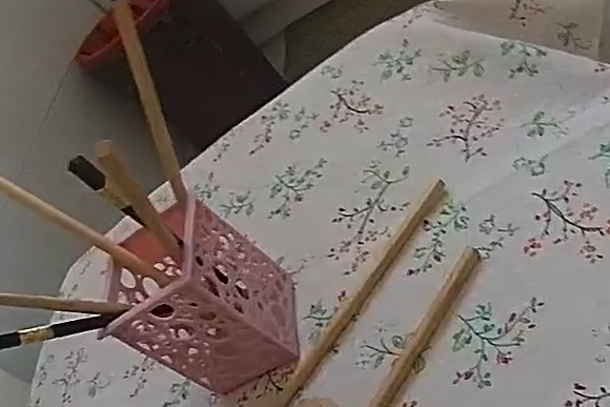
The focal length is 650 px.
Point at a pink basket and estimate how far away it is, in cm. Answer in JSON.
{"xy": [221, 324], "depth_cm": 36.9}
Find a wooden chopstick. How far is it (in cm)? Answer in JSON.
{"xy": [402, 235], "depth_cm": 39.1}
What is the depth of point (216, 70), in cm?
101.9
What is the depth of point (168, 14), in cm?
91.4
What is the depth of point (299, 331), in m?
0.412
